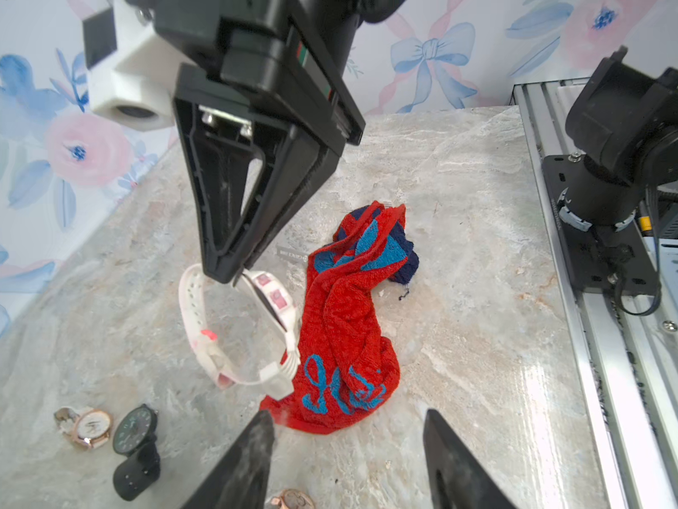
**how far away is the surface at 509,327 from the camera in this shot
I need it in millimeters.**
274 mm

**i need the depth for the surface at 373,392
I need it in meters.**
0.237 m

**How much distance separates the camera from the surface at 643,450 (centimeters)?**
20.2 cm

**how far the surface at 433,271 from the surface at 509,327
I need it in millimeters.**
93 mm

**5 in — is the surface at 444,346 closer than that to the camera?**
no

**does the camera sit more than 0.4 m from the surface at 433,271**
no

